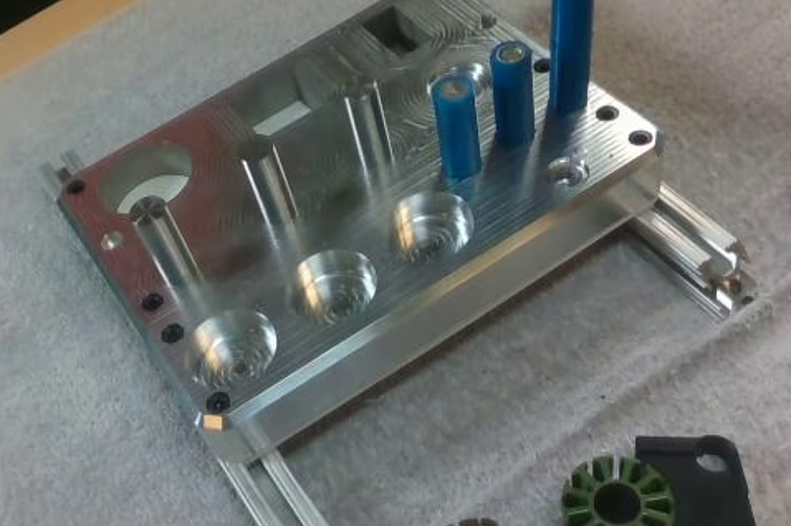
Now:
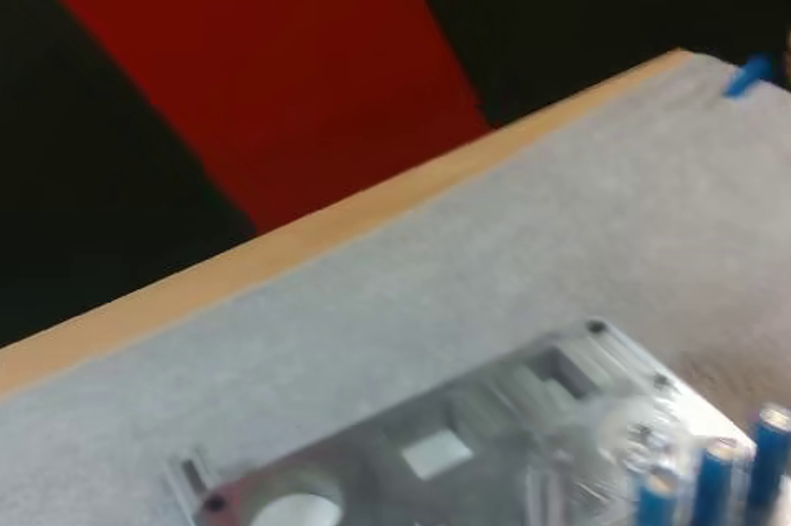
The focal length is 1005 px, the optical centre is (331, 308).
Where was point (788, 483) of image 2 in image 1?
[590, 87]
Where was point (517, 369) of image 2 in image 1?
[356, 32]
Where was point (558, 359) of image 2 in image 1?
[397, 19]
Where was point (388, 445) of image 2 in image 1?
[234, 116]
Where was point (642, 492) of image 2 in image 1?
[439, 101]
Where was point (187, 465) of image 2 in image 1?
[61, 171]
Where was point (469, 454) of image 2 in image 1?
[308, 111]
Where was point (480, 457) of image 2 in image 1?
[317, 111]
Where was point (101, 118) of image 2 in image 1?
out of view
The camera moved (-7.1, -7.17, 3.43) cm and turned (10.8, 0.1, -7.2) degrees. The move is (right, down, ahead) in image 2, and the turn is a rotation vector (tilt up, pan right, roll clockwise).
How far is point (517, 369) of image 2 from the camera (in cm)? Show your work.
Match in image 1: (356, 32)
Lens distortion: small
With the camera's turn undone = (356, 32) rotated by (-10.8, -0.1, 7.2) degrees = (375, 232)
Disparity in x = 375 - 517 = -142 px
Pixels from centre = 375 - 331 = 44 px
Depth = (focal length · move right - pixels from centre · move ahead) / disparity = (1005 · (-7.1) - 44 · 3.43) / (-142) = (-7135.5 - 150.92) / (-142) = -7286.42 / (-142) = 51.3 cm
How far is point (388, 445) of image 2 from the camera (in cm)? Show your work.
Match in image 1: (234, 116)
Lens distortion: small
With the camera's turn undone = (234, 116) rotated by (-10.8, -0.1, 7.2) degrees = (247, 297)
Disparity in y = 297 - 445 = -148 px
Pixels from centre = 297 - 308 = -11 px
Depth = (focal length · move down - pixels from centre · move ahead) / disparity = (1005 · (-7.17) - (-11) · 3.43) / (-148) = (-7205.85 - (-37.73)) / (-148) = -7168.12 / (-148) = 48.4 cm
